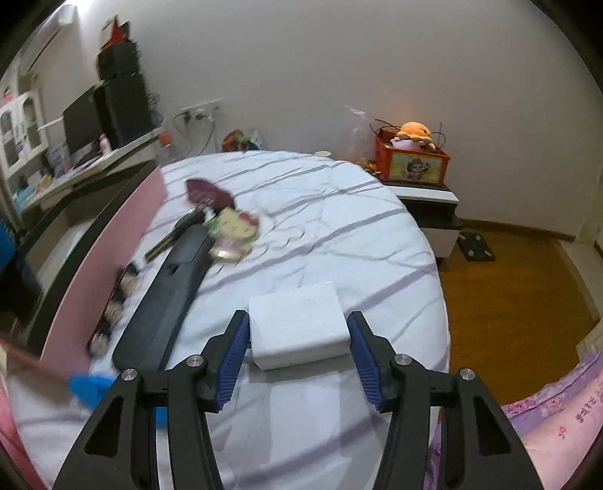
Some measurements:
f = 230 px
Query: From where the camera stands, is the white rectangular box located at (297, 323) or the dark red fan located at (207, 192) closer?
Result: The closer one is the white rectangular box.
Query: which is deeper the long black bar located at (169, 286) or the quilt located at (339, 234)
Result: The more distant is the quilt.
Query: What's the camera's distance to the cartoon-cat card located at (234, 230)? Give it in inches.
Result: Depth: 7.7 inches.
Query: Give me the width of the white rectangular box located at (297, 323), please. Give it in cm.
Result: I'd put it at 4.7 centimetres.
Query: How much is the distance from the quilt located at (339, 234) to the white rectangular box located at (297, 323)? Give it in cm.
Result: I'd say 10.1 centimetres.
